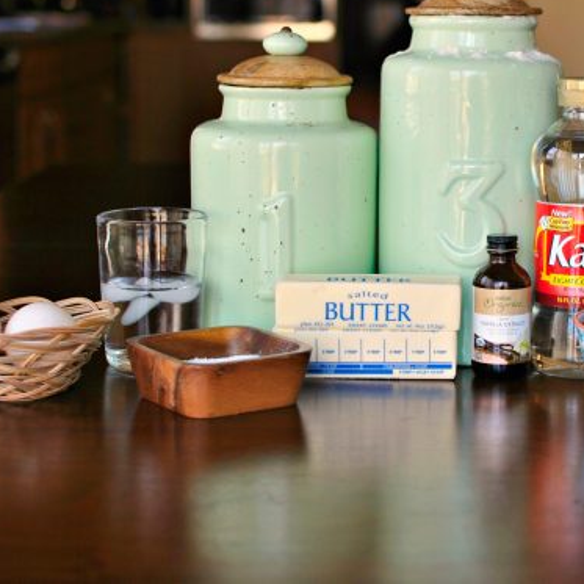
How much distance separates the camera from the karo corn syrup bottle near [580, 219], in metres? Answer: ~1.57 m.
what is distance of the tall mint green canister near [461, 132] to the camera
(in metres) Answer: ~1.64 m.
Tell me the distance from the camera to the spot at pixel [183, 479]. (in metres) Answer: ~1.37 m.
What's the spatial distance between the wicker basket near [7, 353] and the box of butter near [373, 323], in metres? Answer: ~0.25 m.
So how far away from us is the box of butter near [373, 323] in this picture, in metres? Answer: ~1.59 m.
